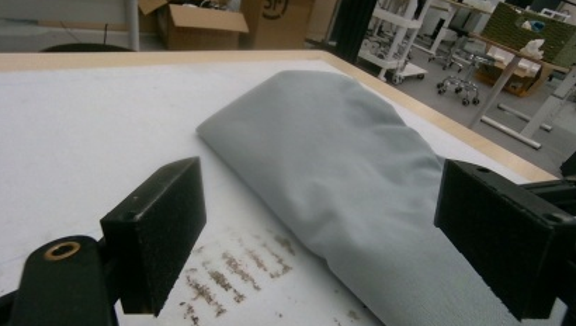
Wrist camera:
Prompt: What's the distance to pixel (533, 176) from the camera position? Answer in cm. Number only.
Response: 37.6

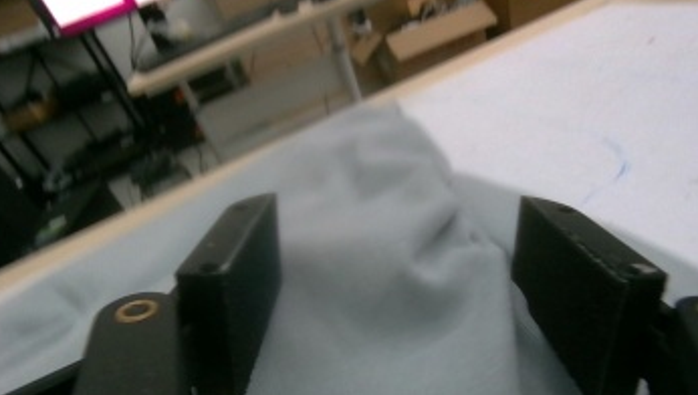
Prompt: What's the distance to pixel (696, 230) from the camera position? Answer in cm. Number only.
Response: 15.9

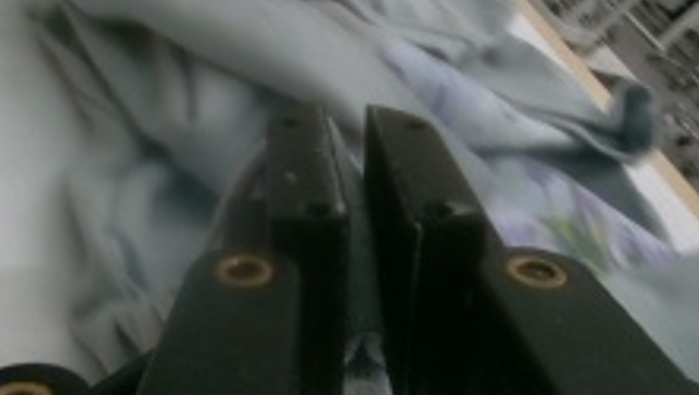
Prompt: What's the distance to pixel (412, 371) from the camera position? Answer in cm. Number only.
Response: 8.4

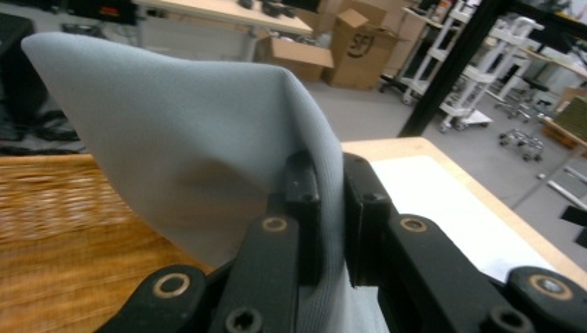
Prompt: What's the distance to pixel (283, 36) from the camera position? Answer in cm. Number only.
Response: 235.9

